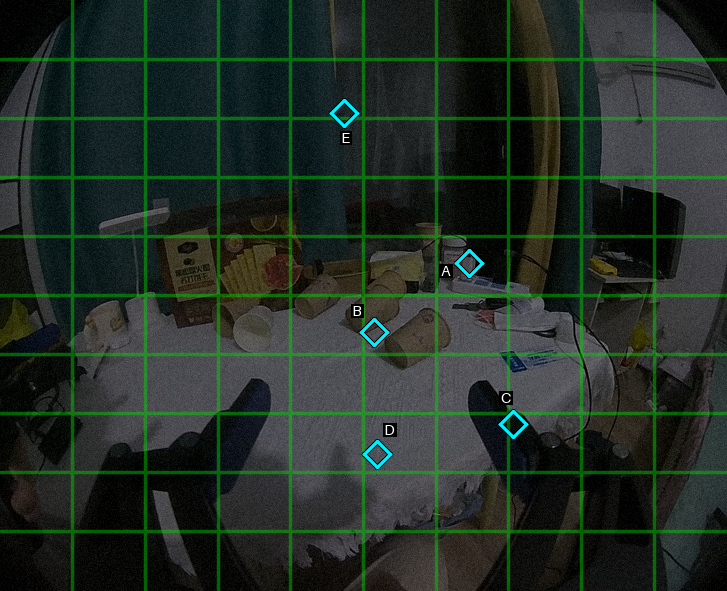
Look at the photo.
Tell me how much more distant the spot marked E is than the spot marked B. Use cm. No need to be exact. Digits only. 36
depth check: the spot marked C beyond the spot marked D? no
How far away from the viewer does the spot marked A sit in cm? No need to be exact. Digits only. 64
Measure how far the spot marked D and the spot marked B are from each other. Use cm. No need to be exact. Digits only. 27
